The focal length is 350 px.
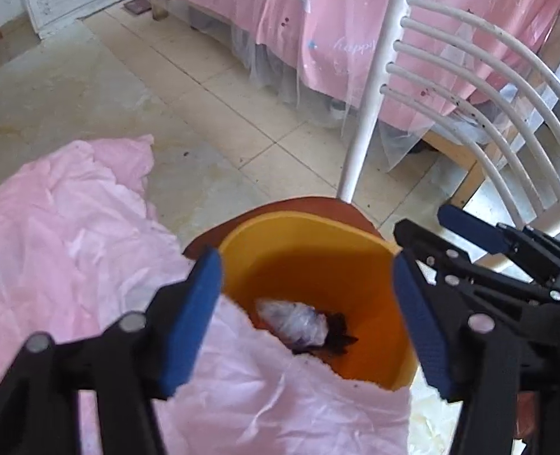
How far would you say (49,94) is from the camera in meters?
1.389

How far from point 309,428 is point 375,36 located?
108.6cm

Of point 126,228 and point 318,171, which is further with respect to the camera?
point 318,171

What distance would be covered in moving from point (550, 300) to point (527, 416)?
0.084 metres

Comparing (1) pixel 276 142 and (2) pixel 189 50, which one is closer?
(1) pixel 276 142

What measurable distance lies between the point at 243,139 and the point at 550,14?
1113 millimetres

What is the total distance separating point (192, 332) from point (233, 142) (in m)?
1.230

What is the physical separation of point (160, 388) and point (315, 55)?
3.854 ft

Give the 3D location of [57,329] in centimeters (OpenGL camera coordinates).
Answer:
(-14.7, -7.3, -18.8)

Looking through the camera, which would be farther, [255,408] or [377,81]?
[377,81]

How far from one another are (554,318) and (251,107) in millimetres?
1376

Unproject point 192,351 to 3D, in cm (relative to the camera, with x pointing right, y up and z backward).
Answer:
(-2.4, -3.5, -8.9)

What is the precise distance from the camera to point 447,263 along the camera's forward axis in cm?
16.3

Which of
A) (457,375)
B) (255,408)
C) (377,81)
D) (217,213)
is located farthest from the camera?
(217,213)

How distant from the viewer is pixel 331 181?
3.916ft

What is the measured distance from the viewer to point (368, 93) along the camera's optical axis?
18.24 inches

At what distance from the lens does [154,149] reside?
48.74 inches

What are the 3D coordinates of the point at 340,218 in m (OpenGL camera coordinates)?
(0.112, 0.016, -0.632)

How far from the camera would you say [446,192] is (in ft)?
3.891

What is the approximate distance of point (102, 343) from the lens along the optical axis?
0.072m

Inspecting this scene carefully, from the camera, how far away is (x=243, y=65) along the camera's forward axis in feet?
4.899

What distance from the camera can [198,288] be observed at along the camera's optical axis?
3.91 inches

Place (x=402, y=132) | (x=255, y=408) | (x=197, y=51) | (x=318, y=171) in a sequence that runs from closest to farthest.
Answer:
(x=255, y=408) → (x=402, y=132) → (x=318, y=171) → (x=197, y=51)
